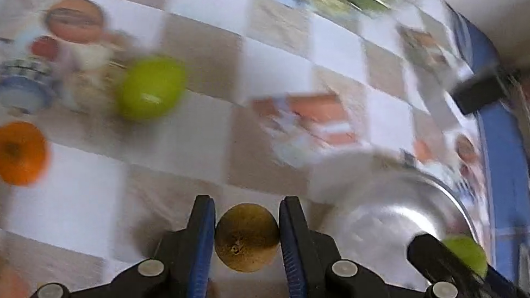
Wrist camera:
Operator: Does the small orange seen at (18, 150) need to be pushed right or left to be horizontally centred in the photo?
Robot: right
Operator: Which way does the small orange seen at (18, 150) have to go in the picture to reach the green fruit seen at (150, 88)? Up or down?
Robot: up
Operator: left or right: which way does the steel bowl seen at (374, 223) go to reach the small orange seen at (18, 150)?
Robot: left
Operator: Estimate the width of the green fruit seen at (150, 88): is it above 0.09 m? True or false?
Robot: false
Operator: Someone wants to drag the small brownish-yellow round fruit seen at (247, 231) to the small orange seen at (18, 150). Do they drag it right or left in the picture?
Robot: left
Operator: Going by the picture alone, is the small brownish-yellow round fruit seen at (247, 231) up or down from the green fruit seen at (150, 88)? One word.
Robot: down
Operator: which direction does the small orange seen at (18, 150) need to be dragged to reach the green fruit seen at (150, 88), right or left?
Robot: right
